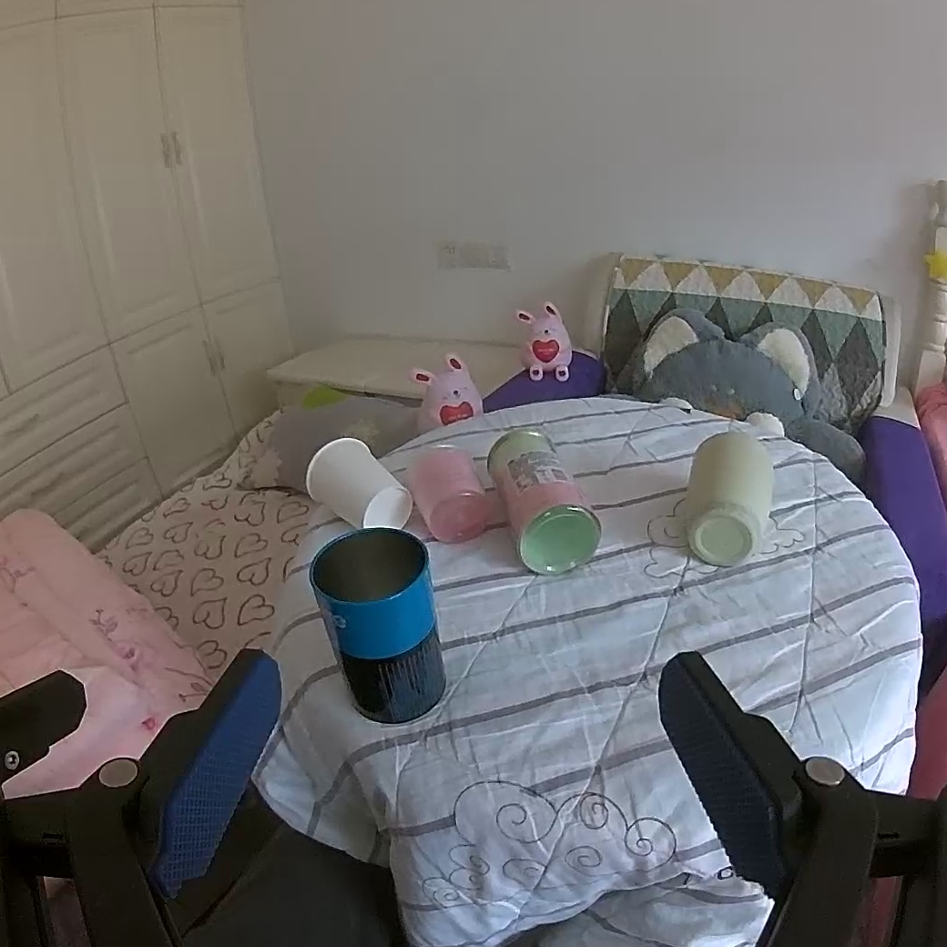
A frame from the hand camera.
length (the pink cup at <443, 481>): 8.8 cm
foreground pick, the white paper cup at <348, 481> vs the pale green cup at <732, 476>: the pale green cup
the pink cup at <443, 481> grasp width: 5.7 cm
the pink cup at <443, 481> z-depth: 47.7 cm
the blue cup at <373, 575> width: 5.8 cm
